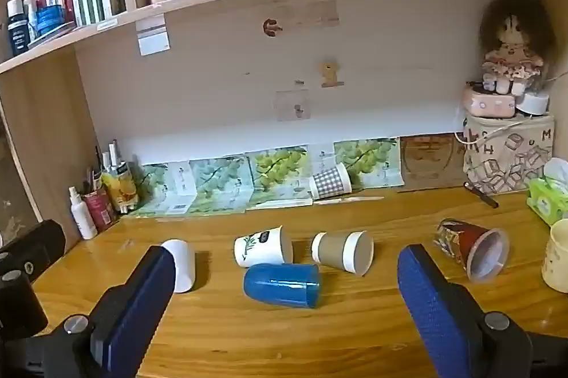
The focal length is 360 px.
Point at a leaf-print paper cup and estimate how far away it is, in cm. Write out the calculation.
Location: (271, 246)
Edges: (234, 251), (291, 243)
Span in the image = sqrt((291 - 234)^2 + (251 - 243)^2) = 58 px
Physical span ≈ 9.7 cm
Depth = focal length * physical span / span in the image = 360 * 9.7 / 58 = 60.2 cm
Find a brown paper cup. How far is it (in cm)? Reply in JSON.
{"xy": [481, 248], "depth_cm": 45.5}
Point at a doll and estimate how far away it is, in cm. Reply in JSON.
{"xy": [516, 31], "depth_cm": 57.6}
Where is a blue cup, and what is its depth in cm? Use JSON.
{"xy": [290, 285], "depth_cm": 46.4}
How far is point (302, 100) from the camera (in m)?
0.789
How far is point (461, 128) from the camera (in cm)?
76.7
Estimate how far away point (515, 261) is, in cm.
47.4
